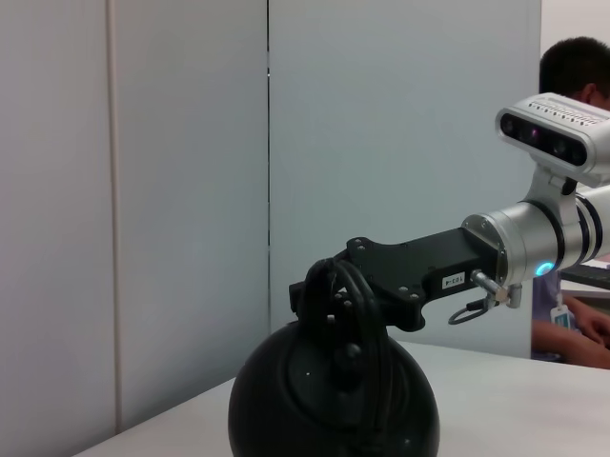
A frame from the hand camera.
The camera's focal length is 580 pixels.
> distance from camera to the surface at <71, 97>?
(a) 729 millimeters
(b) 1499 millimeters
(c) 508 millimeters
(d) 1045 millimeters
(c) 508 millimeters
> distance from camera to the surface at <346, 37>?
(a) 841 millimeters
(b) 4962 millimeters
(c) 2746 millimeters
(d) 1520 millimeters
(a) 841 millimeters
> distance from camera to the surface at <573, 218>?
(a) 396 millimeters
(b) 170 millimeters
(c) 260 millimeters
(a) 396 millimeters
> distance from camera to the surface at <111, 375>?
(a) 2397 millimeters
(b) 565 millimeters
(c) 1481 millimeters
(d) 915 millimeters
(b) 565 millimeters
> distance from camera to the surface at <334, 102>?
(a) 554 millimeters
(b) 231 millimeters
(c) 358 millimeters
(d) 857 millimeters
(d) 857 millimeters
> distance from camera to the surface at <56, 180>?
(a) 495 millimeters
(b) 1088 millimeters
(a) 495 millimeters
